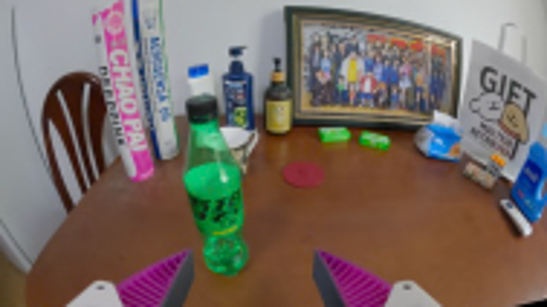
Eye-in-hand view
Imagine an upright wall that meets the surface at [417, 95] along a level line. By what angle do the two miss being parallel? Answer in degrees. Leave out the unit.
9
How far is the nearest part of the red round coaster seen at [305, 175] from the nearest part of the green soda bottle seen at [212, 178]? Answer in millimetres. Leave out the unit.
210
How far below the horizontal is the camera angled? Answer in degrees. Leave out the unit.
31
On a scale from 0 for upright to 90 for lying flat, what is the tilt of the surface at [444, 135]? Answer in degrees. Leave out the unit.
15
